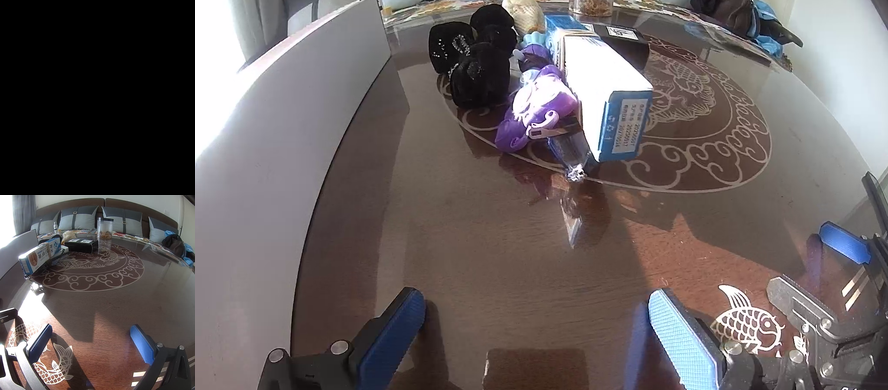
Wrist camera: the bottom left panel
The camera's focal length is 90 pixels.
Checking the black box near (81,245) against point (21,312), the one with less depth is point (21,312).
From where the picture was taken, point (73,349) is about 92 millimetres away.
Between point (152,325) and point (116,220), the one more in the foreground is point (152,325).
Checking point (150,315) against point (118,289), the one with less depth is point (150,315).
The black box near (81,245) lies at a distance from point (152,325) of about 275 millimetres.
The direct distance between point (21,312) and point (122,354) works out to 171 millimetres.
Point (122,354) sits 91 millimetres from the camera.
